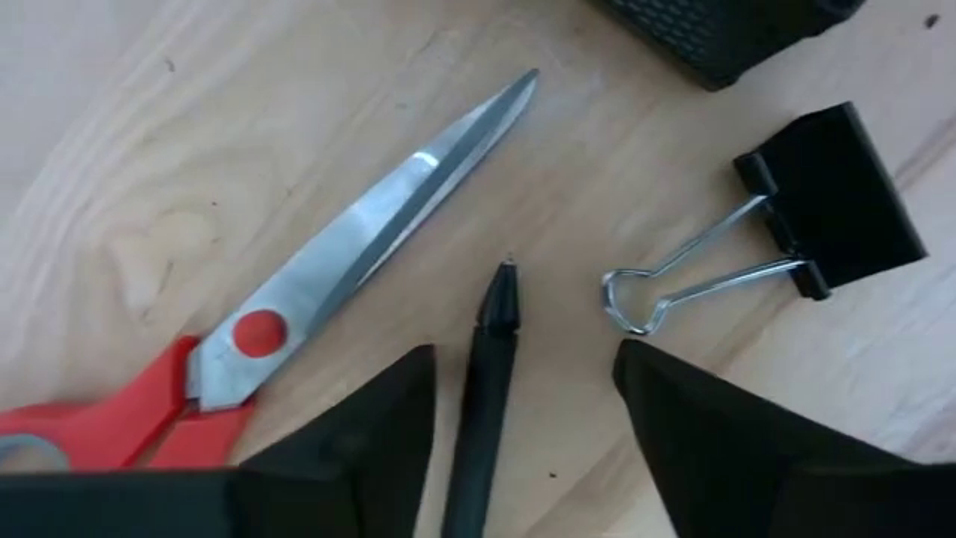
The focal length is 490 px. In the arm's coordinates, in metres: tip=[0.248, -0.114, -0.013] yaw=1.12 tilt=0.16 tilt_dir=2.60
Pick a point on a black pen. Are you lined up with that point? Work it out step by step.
Black pen: at (486, 390)
Where the gripper would land: (526, 358)
Gap right in the image ~ -0.009 m
Gap up in the image ~ -0.003 m
Image right, in the arm's axes = (cos(yaw), sin(yaw)) = (cos(1.12), sin(1.12)) = (0.436, 0.900)
Image up, in the arm's axes = (-sin(yaw), cos(yaw)) = (-0.900, 0.436)
Move = gap right * image right + gap up * image up = -0.009 * (0.436, 0.900) + (-0.003) * (-0.900, 0.436) = (-0.001, -0.009) m
Target = tip + move = (0.248, -0.114) + (-0.001, -0.009) = (0.247, -0.123) m
Distance to move = sqrt((-0.001)**2 + (-0.009)**2) = 0.009 m
Lined up (within 0.02 m)? 0.009 < 0.02, so yes
